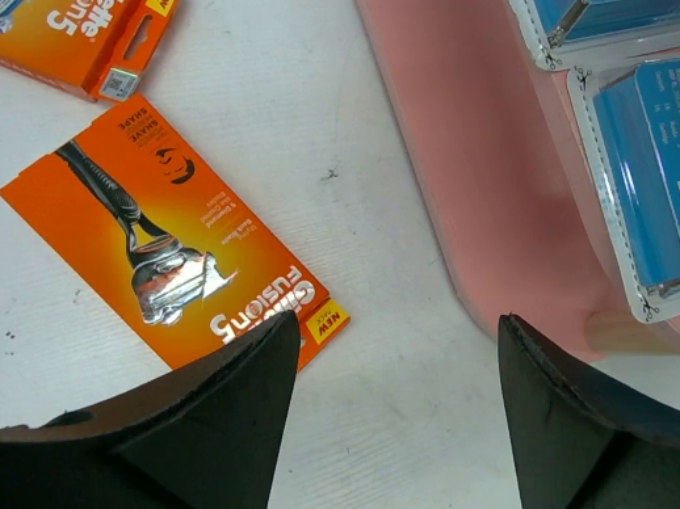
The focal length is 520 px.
If a robot that mixes up left and right were told to grab the one on the right in this view, which of the pink tier or the orange pack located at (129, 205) would it grab? Answer: the orange pack
To put the orange pack dead centre, is aiming the camera a bit more to the left the correct fix? Answer: yes
To push the pink tier off the farther of the photo's left and right edges, which side of it do I poke, left or right? Answer: right
